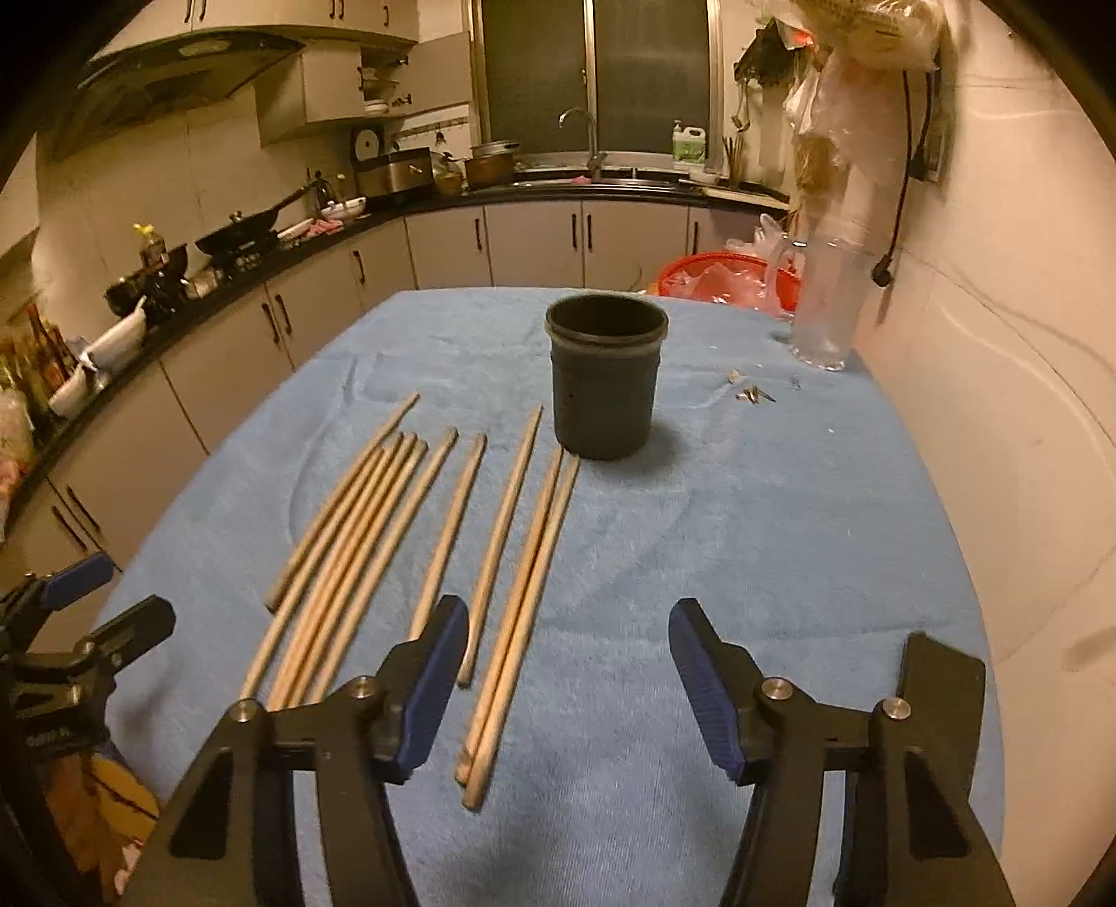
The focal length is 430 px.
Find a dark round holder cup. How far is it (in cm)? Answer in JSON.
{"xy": [605, 377], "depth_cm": 25.6}
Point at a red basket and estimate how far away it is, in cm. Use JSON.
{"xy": [732, 276], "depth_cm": 67.5}
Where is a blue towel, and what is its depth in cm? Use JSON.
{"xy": [752, 558], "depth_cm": 24.5}
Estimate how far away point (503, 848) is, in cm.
13.8
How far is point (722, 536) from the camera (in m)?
0.26
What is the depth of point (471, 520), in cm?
27.3
